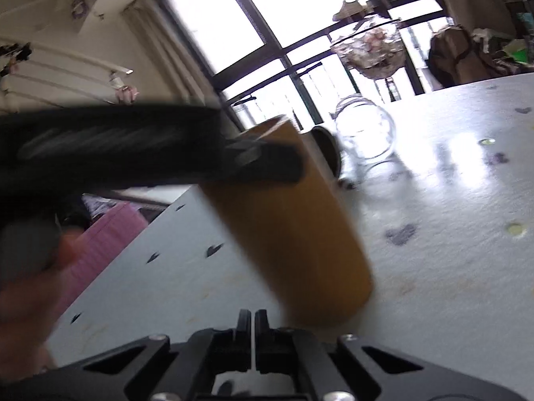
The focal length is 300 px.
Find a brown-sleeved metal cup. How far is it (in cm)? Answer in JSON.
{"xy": [293, 231], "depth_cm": 14.7}
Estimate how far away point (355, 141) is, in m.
0.353
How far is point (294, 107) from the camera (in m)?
2.072
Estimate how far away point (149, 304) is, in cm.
34.1
